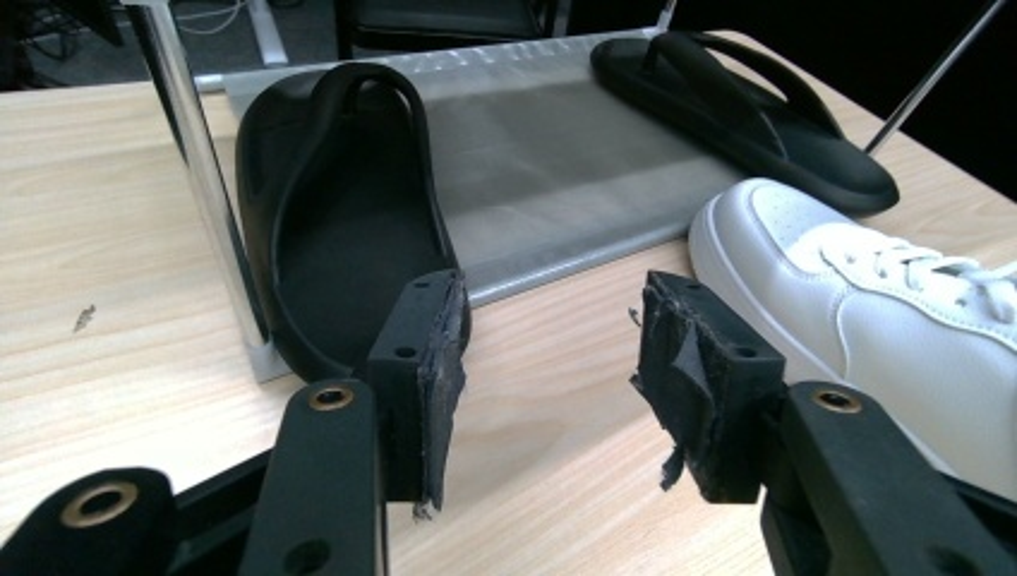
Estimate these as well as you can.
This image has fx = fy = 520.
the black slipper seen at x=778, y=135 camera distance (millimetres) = 375
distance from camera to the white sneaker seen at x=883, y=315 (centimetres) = 23.6
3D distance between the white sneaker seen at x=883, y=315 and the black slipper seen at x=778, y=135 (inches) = 7.4
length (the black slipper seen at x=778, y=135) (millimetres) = 276
